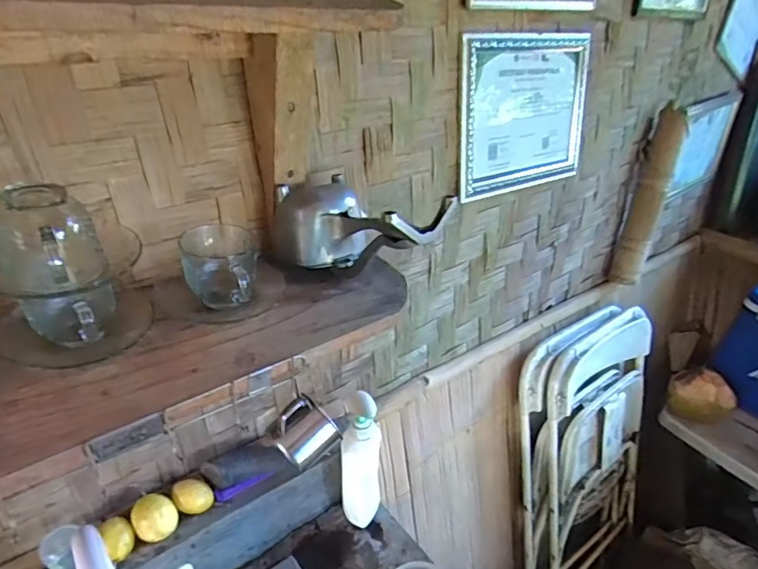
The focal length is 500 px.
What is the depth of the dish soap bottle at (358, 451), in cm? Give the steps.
Opposite edges: (362, 390), (360, 528)
Actual span ≈ 21.5 cm
Span in pixels = √((362 - 360)² + (528 - 390)²) = 138 px
Distance from the camera = focal length · actual span / span in pixels = 500 · 21.5 / 138 = 77.9 cm
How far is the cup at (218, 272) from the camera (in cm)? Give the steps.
Opposite edges: (219, 224), (219, 310)
Actual span ≈ 9.5 cm
Span in pixels = 310 - 224 = 86 px
Distance from the camera = focal length · actual span / span in pixels = 500 · 9.5 / 86 = 55.2 cm
